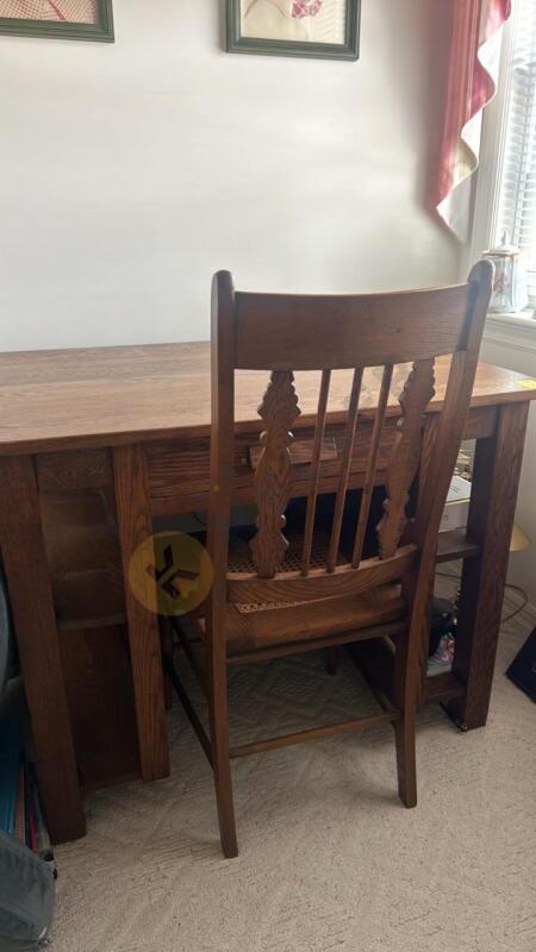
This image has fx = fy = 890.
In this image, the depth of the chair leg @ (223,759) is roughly 169.9 cm.
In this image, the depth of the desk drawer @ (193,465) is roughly 165.2 cm.
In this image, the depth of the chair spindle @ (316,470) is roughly 147.7 cm.
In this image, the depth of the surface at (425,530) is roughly 167.4 cm.
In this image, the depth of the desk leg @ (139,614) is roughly 172.2 cm.
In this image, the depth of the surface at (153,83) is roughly 215.0 cm.
